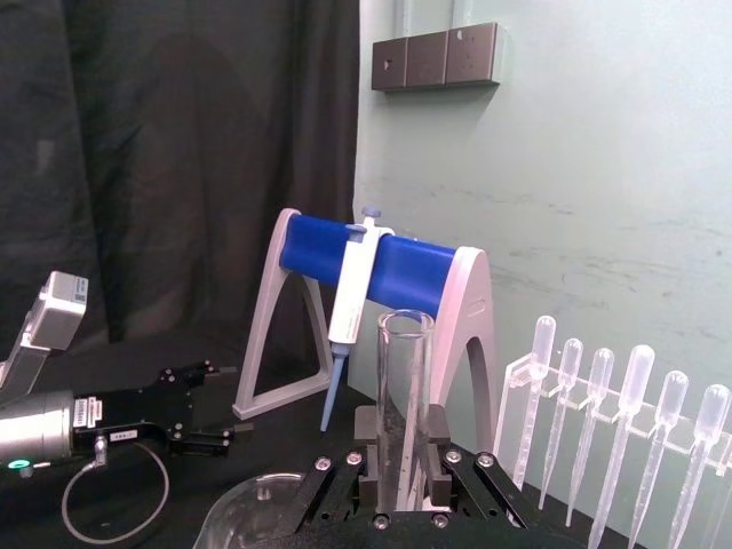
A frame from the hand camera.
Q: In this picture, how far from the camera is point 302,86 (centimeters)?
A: 87.1 centimeters
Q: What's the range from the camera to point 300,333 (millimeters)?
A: 1094 millimeters
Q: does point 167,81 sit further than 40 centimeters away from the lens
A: yes
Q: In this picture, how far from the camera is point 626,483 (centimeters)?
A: 74.0 centimeters
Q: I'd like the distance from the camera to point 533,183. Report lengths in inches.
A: 29.3 inches
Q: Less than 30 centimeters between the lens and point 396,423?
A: yes
